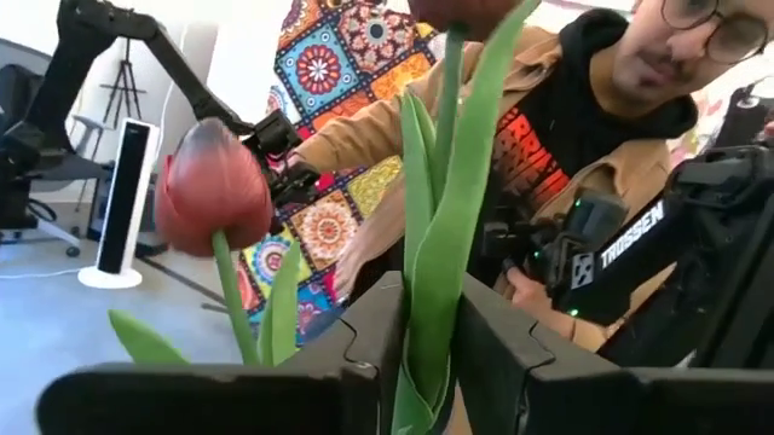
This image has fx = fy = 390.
Reading across the image the way English is read, which one comes later, the long leaf @ (444, 247) or the red tulip @ (202, 169)?
A. the red tulip
B. the long leaf
-> B
Using screen coordinates where y increases downward, is the dy needed to move a cursor from the long leaf @ (444, 247) to the red tulip @ (202, 169) positive or negative?
A. positive
B. negative
-> B
With x growing to the right, is centre_x minus the red tulip @ (202, 169)'s x greater than zero?
A. yes
B. no
-> A
